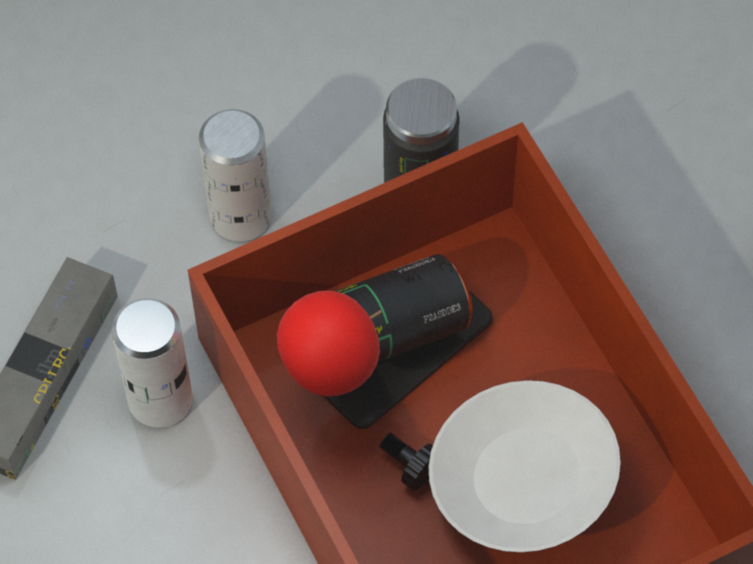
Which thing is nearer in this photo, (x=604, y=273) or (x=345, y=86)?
(x=604, y=273)

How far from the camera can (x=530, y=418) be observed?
6.422 feet

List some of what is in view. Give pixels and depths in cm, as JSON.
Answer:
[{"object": "box", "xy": [49, 357], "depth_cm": 198.2}, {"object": "can", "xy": [152, 362], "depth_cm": 188.6}]

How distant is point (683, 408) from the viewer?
6.177 ft

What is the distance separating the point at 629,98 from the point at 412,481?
1.394 feet

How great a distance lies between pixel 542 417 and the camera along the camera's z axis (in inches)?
76.98

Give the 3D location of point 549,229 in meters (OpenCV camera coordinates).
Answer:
(0.142, -0.043, 2.013)

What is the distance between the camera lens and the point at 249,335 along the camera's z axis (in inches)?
79.96

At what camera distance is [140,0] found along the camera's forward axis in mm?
2195

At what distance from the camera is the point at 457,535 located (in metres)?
1.945

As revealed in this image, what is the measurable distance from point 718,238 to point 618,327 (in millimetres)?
173

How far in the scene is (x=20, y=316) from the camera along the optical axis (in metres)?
2.045

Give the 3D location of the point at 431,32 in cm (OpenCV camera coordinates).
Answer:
(4.9, -22.2, 217.6)

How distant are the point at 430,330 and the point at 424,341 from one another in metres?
0.013

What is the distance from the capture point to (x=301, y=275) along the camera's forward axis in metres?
2.007

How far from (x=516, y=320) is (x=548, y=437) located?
12.7 cm

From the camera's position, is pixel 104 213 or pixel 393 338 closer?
pixel 393 338

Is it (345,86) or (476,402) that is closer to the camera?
(476,402)
